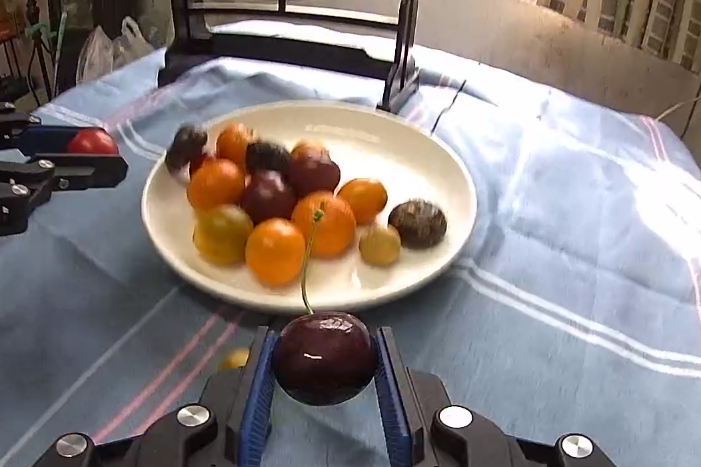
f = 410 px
Q1. The tomato or the plate: which one is farther away from the camera? Tell me briefly.
A1. The plate is further away.

Q2. Give your best guess for how wide the dark red cherry is. Measure in centimetres. Tell me briefly.
A2. That'd be about 2.9 cm.

Q3. Depth reading at the dark red cherry? Measure in centimetres. Tell me briefly.
A3. Roughly 10.4 cm.

